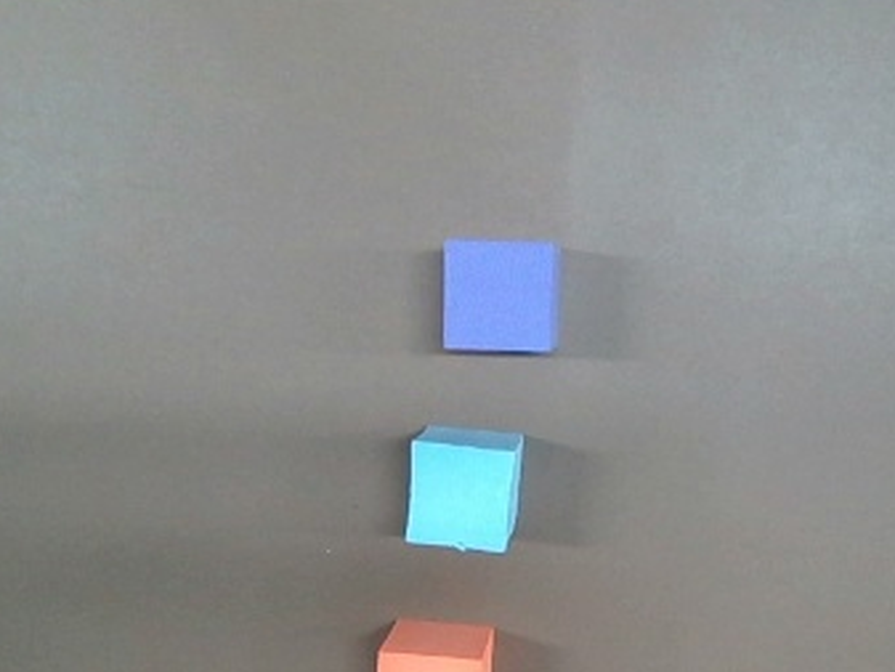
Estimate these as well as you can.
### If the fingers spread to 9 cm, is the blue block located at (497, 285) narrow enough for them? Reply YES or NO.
YES

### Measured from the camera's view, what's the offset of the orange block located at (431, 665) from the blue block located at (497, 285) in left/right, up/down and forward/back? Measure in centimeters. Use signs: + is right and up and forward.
(-4, -22, 4)

